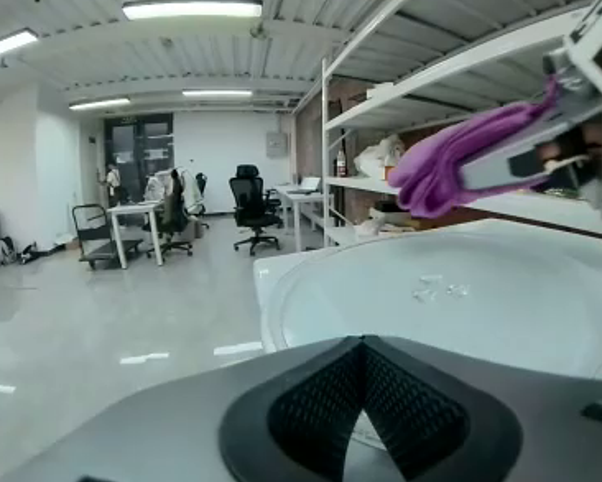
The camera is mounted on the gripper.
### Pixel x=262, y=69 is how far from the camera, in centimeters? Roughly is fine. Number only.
392

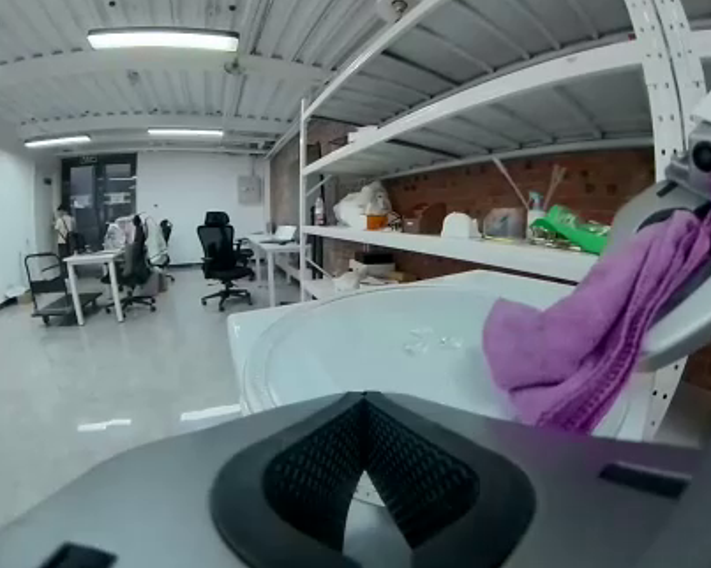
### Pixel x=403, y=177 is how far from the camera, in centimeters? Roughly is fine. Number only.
183

